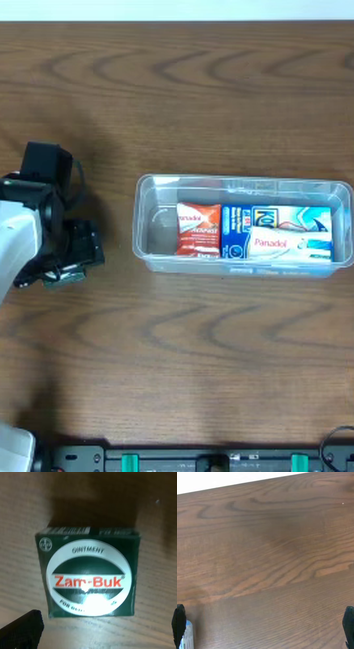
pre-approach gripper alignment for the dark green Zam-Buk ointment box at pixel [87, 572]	0.008 metres left / 0.023 metres up
